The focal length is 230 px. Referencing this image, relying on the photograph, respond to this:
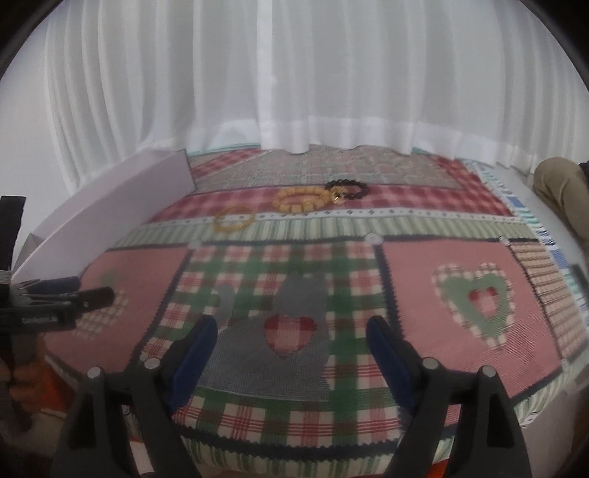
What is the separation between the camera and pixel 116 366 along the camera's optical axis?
16.3 centimetres

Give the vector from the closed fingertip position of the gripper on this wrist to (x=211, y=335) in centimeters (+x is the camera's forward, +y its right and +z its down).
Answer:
(-3.1, -3.9, 0.2)

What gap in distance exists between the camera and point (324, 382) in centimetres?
15.7

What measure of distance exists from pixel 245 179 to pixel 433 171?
0.441 meters

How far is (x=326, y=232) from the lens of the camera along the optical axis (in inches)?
11.71

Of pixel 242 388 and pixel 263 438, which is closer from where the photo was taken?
pixel 263 438

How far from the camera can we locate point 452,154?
1.567 ft

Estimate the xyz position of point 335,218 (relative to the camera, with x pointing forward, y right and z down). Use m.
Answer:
(0.321, 0.065, -0.051)

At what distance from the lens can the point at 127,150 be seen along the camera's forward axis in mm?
649

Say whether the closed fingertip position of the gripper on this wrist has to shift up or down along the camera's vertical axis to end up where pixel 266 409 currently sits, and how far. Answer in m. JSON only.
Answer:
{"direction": "down", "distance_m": 0.082}

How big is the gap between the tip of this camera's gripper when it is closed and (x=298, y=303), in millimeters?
92

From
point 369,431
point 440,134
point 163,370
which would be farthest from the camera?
point 440,134

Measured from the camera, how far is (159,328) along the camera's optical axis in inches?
8.03

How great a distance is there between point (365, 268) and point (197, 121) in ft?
2.234

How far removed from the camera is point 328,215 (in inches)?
12.87

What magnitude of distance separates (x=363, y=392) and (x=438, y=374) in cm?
10.7

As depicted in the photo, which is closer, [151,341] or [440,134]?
[151,341]

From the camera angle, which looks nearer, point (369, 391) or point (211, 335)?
point (211, 335)

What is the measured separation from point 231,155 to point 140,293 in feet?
1.658

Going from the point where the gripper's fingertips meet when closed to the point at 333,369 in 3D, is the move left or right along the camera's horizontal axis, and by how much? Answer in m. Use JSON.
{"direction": "right", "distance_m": 0.034}

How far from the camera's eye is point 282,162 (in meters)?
0.515

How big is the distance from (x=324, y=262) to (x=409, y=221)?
0.506 feet

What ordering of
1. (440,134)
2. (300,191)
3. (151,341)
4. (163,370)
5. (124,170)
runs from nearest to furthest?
(163,370)
(151,341)
(300,191)
(440,134)
(124,170)

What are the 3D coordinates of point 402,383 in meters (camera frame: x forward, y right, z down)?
(0.066, 0.041, 0.048)

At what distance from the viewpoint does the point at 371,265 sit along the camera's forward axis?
24.6 centimetres

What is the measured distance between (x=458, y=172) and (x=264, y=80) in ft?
1.870

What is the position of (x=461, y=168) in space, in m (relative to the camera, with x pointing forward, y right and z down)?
(0.457, 0.467, -0.234)
